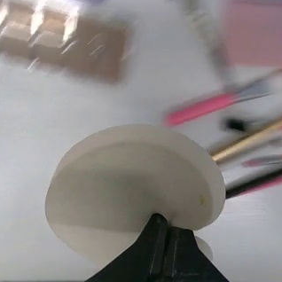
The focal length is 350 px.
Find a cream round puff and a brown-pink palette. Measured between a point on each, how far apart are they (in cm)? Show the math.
Cream round puff: pixel (132, 183), depth ≈ 13.7 cm
Brown-pink palette: pixel (24, 29), depth ≈ 23.9 cm
Offset in the image plane ≈ 14.0 cm
Depth offset = 23.9 − 13.7 = 10.2 cm
Straight-line distance = √(offset in the image plane² + depth offset²) = √(14.0² + 10.2²) = 17.3 cm
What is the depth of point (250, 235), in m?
0.354
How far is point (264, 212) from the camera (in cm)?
34.7
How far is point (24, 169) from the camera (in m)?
0.276
